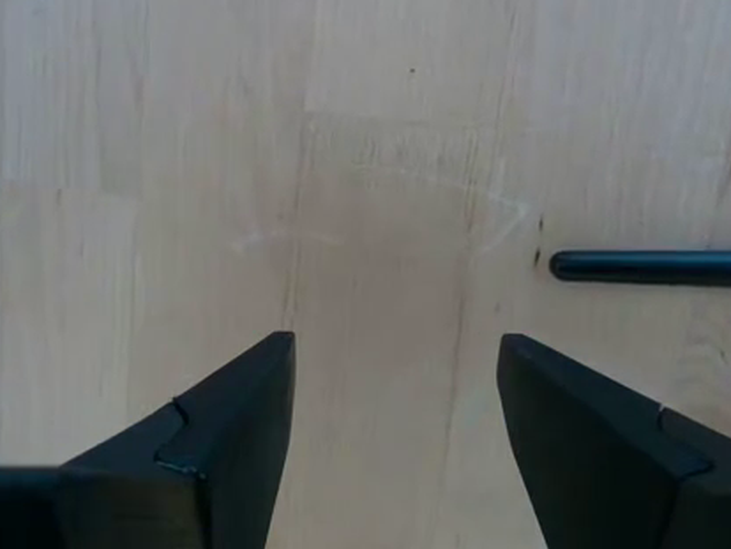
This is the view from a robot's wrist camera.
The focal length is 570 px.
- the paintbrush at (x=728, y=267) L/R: Right.
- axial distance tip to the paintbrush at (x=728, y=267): 0.6 in.
